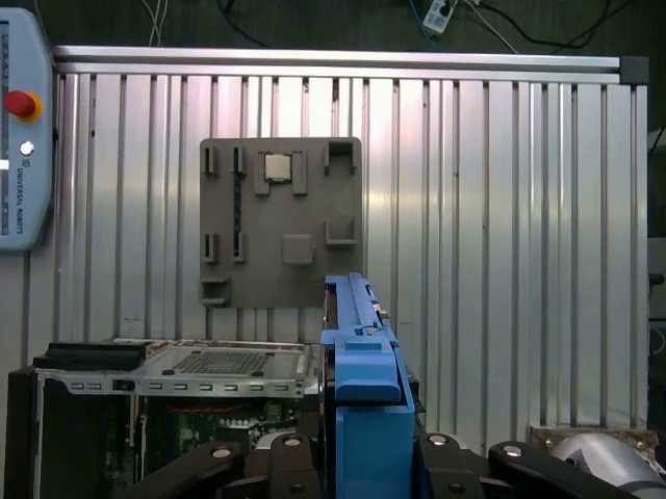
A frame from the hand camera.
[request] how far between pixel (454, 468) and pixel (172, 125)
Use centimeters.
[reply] 54.9 centimeters
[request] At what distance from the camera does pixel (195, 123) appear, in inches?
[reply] 21.3 inches
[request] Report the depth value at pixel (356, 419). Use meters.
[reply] 0.112 meters
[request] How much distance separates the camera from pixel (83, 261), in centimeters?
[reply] 53.4 centimeters
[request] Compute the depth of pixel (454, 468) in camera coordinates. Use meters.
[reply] 0.098 meters
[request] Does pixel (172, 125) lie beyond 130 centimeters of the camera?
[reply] no
